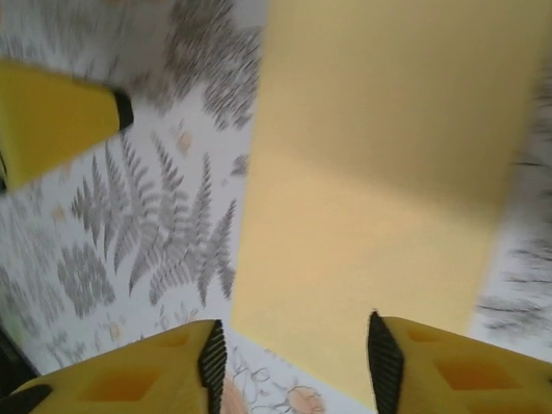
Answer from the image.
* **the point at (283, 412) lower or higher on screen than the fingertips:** lower
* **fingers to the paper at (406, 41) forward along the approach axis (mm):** 76
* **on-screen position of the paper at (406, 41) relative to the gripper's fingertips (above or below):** above
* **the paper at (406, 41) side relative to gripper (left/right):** right
